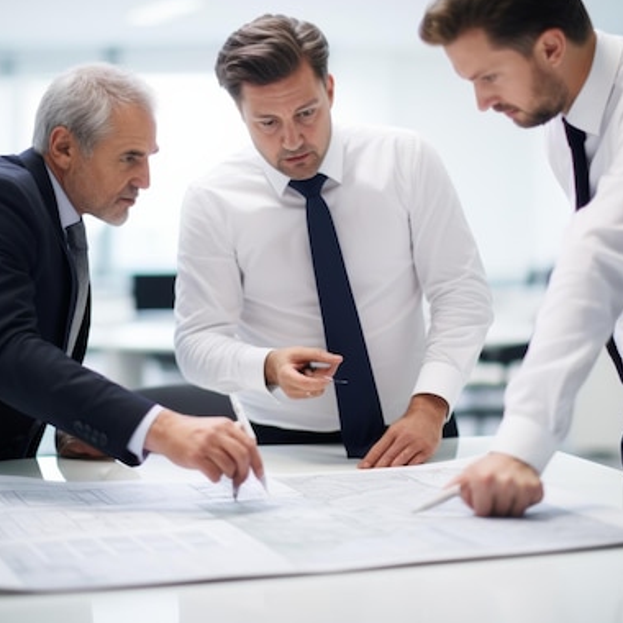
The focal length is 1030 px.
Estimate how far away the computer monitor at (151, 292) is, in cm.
664.8
